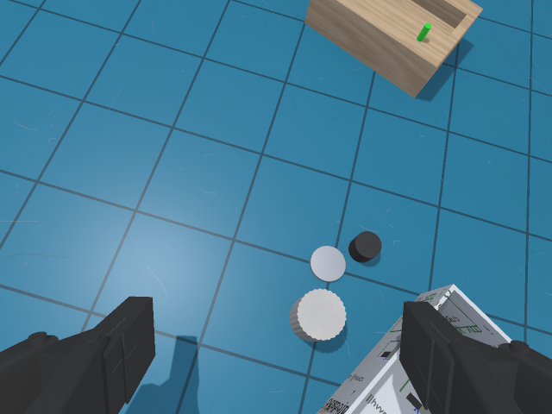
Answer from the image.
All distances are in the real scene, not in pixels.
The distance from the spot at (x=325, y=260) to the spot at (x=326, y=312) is 38 millimeters.
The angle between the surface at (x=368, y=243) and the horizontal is 0°.
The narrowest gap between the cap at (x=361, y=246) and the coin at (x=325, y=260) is 4 millimeters.
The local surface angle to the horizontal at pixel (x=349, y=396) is 90°.
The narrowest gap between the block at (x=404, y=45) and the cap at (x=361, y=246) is 108 millimeters.
